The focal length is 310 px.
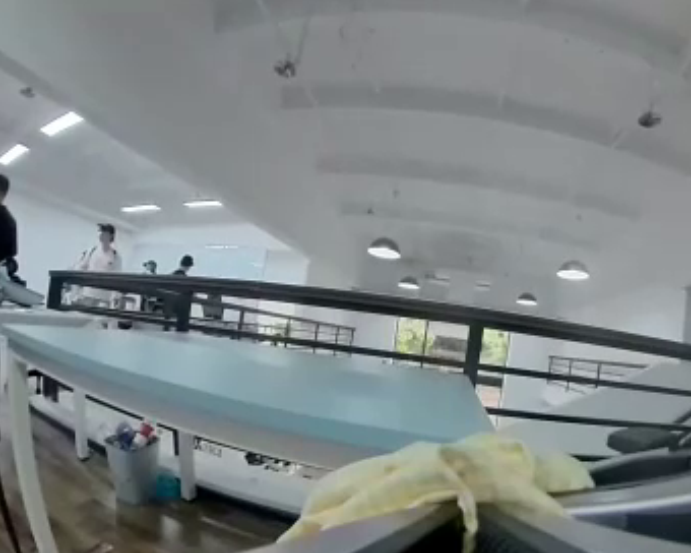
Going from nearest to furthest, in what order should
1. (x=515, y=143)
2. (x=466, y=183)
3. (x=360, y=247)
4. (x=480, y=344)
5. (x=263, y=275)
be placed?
(x=480, y=344)
(x=515, y=143)
(x=466, y=183)
(x=263, y=275)
(x=360, y=247)

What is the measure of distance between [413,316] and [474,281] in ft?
21.306

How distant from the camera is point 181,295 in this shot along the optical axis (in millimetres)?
1637

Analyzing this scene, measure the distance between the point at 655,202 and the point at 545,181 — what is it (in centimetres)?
186.1

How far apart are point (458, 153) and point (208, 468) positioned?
4609 millimetres

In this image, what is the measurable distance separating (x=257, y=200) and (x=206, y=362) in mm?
4258

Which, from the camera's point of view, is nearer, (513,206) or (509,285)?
(513,206)

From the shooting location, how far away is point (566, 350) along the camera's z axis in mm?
5881

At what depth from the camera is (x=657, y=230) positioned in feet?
10.296

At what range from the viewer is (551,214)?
456.2cm

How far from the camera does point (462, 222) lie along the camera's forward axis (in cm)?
578.3

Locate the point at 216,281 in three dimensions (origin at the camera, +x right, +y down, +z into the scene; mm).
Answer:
(-628, 10, 1563)

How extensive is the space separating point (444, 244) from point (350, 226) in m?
2.178

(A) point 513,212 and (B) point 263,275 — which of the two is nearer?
(A) point 513,212

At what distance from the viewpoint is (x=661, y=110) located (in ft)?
6.610

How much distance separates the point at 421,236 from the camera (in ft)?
21.412

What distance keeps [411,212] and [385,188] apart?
830 millimetres

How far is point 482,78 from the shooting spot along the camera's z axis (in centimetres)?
296.0

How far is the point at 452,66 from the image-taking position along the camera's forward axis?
9.732 ft

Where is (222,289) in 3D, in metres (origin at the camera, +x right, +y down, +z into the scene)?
(-0.590, 0.049, 1.539)

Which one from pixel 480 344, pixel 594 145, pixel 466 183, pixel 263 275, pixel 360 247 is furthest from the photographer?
pixel 360 247

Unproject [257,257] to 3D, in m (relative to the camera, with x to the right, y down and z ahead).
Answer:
(-1.847, -0.422, 6.818)

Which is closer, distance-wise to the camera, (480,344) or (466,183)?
(480,344)
